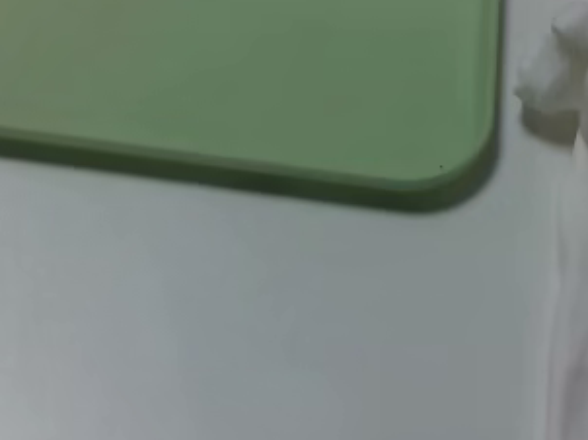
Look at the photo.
- range to pixel x=102, y=220: 40.6 centimetres
- sensor-to-pixel x=429, y=73 distance: 44.0 centimetres
- pixel x=47, y=6 distance from lens: 44.6 centimetres
- estimated depth of pixel x=411, y=82: 43.8 centimetres
- pixel x=345, y=322 or pixel x=493, y=18 in front: Pixel x=345, y=322
- pixel x=209, y=209 camera range: 41.0 centimetres
